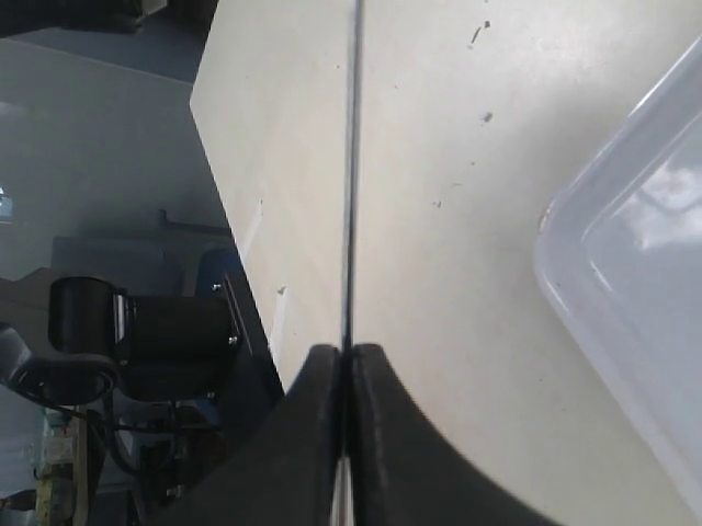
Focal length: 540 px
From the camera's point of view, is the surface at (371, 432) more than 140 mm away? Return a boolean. False
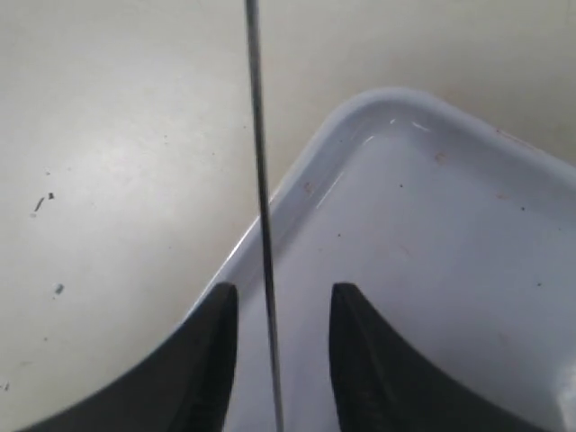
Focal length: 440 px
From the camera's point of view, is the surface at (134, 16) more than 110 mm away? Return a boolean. True
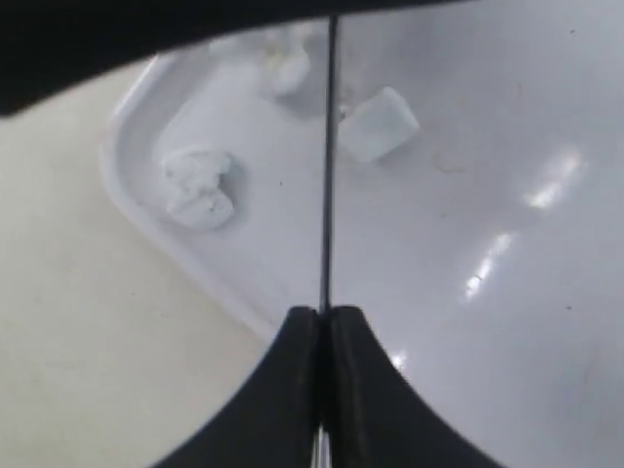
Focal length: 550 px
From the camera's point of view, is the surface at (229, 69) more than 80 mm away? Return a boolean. True
